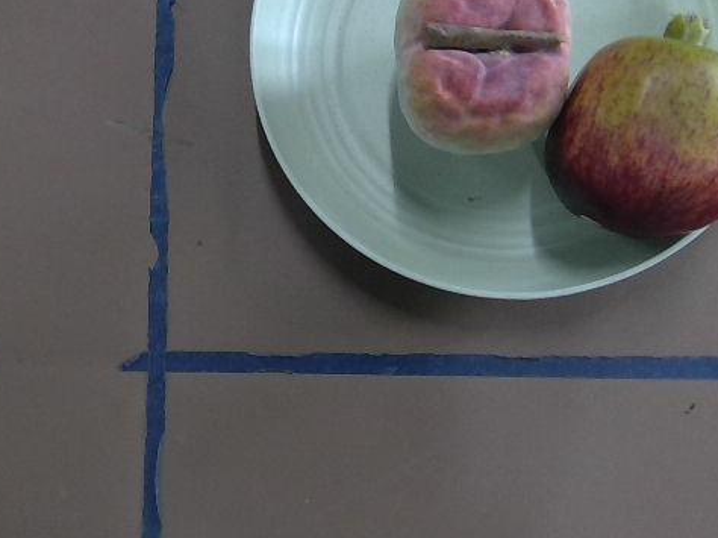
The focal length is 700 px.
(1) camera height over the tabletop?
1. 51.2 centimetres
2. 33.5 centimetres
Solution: 2. 33.5 centimetres
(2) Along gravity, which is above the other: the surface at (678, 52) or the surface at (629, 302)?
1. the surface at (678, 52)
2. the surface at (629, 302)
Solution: 1. the surface at (678, 52)
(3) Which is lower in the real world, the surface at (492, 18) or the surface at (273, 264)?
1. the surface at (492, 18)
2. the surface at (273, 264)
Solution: 2. the surface at (273, 264)
